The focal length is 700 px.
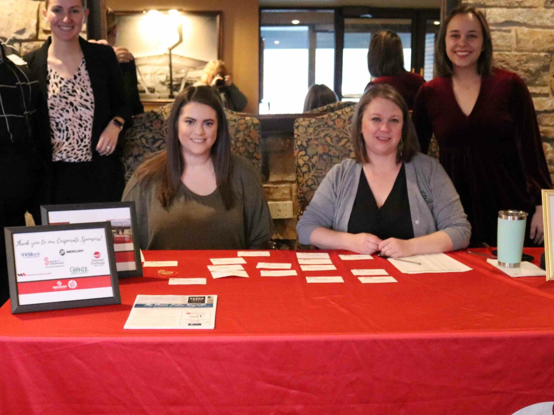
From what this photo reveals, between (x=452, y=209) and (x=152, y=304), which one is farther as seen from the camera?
(x=452, y=209)

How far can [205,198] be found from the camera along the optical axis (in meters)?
2.23

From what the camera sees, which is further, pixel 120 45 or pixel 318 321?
pixel 120 45

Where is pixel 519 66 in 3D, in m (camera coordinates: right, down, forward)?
(1.03, -0.60, 3.00)

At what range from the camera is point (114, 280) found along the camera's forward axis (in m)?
1.46

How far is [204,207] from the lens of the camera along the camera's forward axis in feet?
7.27

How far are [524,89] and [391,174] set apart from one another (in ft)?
2.23

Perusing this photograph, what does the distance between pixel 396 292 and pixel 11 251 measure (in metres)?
0.82

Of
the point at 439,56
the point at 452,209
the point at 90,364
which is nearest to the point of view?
the point at 90,364

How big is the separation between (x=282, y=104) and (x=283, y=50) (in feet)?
0.74

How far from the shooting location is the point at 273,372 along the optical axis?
50.0 inches

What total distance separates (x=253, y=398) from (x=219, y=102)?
46.8 inches

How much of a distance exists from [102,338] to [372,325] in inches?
19.7

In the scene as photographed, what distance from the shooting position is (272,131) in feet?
10.0

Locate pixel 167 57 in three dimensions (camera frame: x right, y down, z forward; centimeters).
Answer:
(-46, -63, 298)

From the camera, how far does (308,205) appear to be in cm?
236

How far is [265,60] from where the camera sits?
3014 mm

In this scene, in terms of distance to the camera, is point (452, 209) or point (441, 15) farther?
point (441, 15)

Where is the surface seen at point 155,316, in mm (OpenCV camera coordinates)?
(-237, 214, 1357)

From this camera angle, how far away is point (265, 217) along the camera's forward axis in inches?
91.1

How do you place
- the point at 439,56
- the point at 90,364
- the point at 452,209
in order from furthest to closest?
the point at 439,56 > the point at 452,209 > the point at 90,364

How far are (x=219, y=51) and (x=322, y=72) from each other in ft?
1.48

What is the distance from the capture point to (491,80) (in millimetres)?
2515
